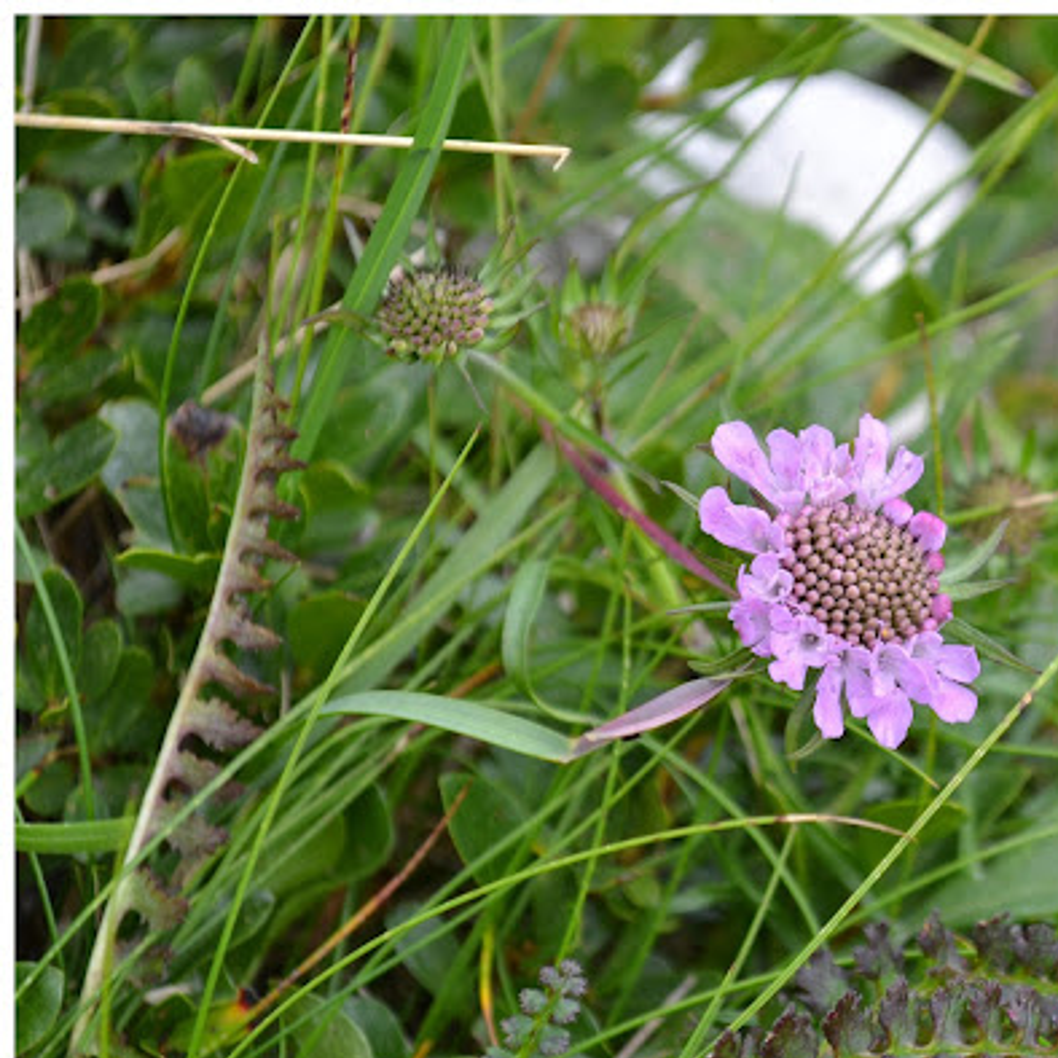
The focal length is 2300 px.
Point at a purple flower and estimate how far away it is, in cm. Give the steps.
Location: (841, 575)
Opposite edges: (742, 422), (911, 723)
Size in pixels = sqrt((911 - 742)**2 + (723 - 422)**2) = 345 px
Actual size ~ 3.1 cm
Distance from the camera = focal length * actual size / size in pixels = 2300 * 3.1 / 345 = 20.7 cm
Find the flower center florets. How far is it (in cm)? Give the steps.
Location: (857, 575)
Opposite edges: (788, 522), (933, 629)
Size in pixels = sqrt((933 - 788)**2 + (629 - 522)**2) = 180 px
Actual size ~ 1.6 cm
Distance from the camera = focal length * actual size / size in pixels = 2300 * 1.6 / 180 = 20.4 cm
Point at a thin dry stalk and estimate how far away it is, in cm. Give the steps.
Location: (283, 135)
Opposite edges: (14, 119), (567, 151)
Size in pixels = sqrt((567 - 14)**2 + (151 - 119)**2) = 554 px
Actual size ~ 5.6 cm
Distance from the camera = focal length * actual size / size in pixels = 2300 * 5.6 / 554 = 23.2 cm
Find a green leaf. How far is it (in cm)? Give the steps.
Location: (388, 226)
Opposite edges: (302, 457), (468, 17)
Size in pixels = sqrt((468 - 302)**2 + (457 - 17)**2) = 470 px
Actual size ~ 4.7 cm
Distance from the camera = focal length * actual size / size in pixels = 2300 * 4.7 / 470 = 23.0 cm
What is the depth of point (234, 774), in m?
0.235
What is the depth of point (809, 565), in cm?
20.6
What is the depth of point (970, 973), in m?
0.232
